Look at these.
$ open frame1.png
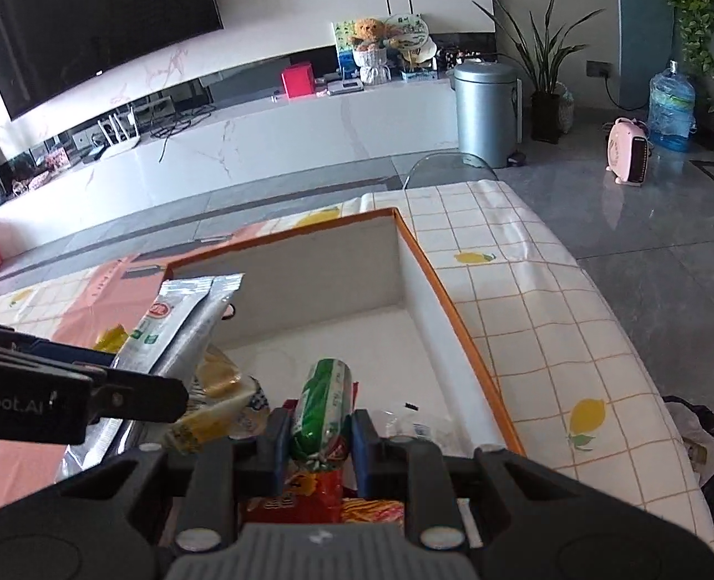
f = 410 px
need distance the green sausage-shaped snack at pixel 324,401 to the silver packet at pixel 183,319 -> approximately 93 mm
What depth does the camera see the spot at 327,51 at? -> approximately 1667 mm
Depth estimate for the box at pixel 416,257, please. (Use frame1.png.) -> approximately 325 mm
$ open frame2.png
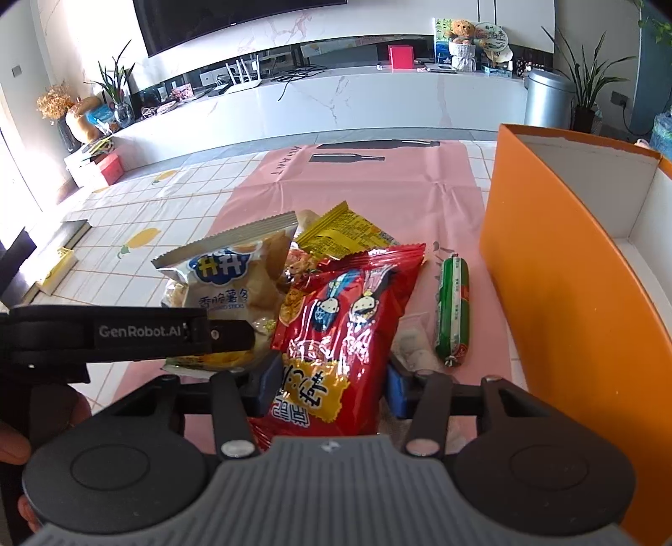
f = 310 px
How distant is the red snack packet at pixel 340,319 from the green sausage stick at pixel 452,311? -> approximately 103 mm
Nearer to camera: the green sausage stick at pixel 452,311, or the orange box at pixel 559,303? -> the orange box
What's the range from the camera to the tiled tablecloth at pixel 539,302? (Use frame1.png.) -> approximately 407 mm
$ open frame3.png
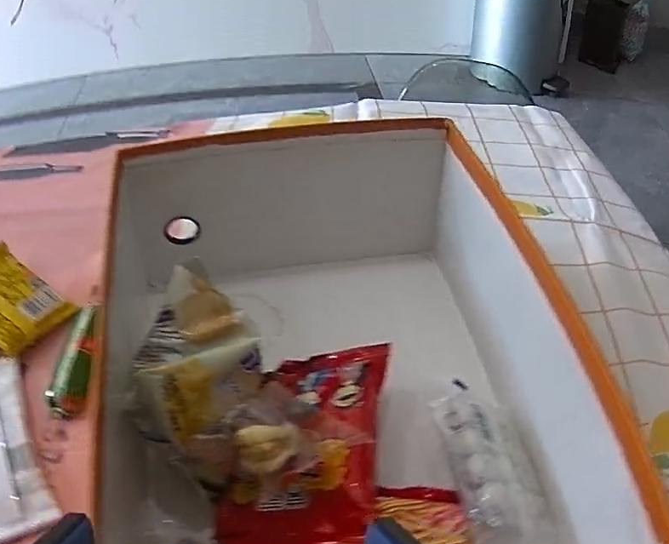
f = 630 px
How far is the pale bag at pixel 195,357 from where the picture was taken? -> approximately 284 mm
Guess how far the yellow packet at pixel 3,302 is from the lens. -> approximately 399 mm
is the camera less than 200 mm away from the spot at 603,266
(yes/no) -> no
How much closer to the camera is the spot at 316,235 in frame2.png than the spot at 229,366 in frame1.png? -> 54 mm
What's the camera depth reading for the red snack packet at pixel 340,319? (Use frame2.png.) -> approximately 126 mm
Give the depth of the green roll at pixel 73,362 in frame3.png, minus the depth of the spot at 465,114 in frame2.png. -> -975 mm
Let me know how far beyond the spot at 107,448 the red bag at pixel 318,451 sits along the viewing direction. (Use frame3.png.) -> approximately 57 mm
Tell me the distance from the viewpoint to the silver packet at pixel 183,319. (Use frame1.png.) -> approximately 191 mm
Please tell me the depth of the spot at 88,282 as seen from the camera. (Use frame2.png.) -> approximately 313 mm
